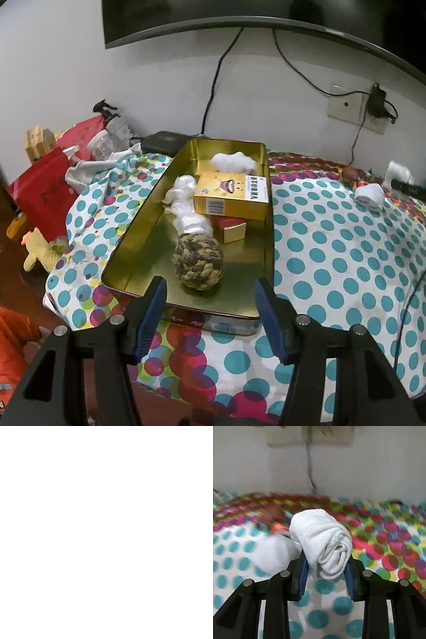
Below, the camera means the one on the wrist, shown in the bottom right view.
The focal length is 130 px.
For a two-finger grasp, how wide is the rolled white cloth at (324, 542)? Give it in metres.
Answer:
0.039 m
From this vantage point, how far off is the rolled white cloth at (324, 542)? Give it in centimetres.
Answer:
9.2 cm
